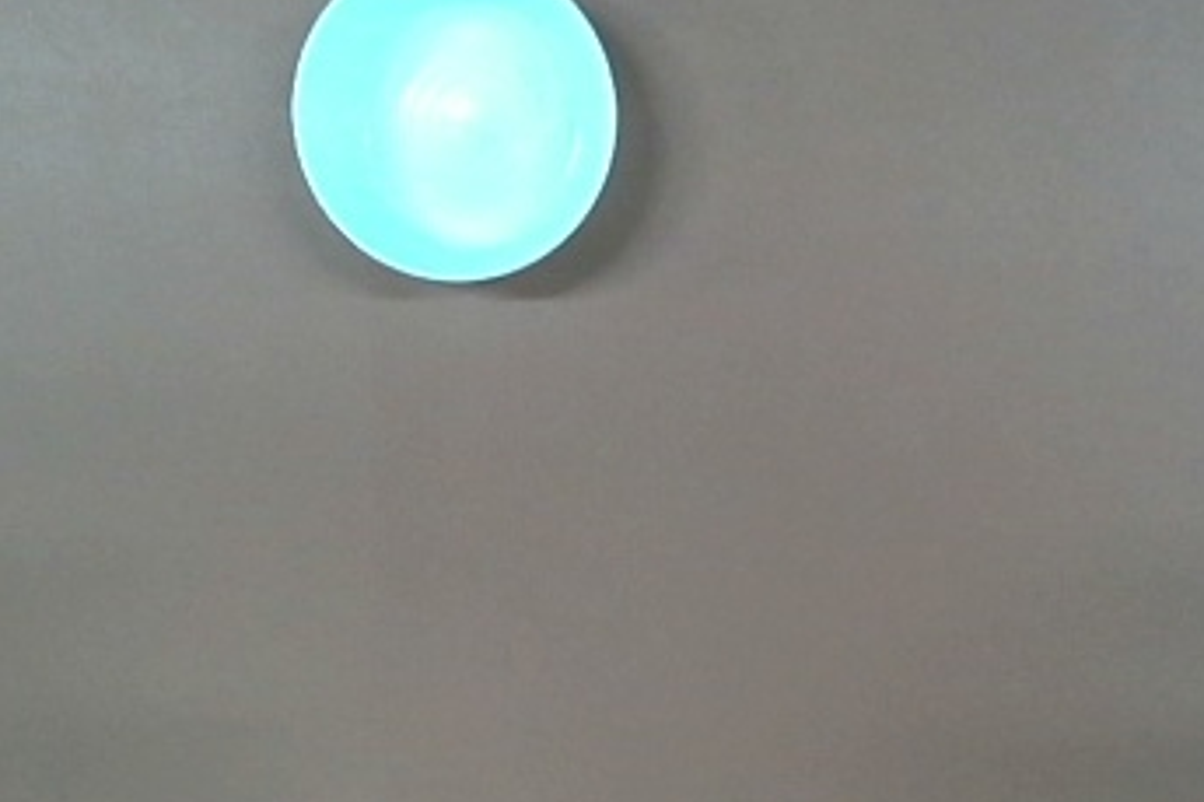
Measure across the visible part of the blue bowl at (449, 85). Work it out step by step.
Actual span ≈ 12.2 cm
Edge pixels: (292, 113), (614, 113)
Span in pixels = 614 − 292 = 322 px
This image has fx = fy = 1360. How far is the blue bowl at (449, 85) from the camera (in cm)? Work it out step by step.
Distance from the camera = focal length × actual span / span in pixels = 1360 × 12.2 / 322 = 51.5 cm
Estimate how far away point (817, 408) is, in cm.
55.8
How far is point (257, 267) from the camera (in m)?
0.556
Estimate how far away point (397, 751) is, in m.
0.593
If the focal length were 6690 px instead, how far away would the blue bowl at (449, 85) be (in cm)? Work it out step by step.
Distance from the camera = focal length × actual span / span in pixels = 6690 × 12.2 / 322 = 253.5 cm
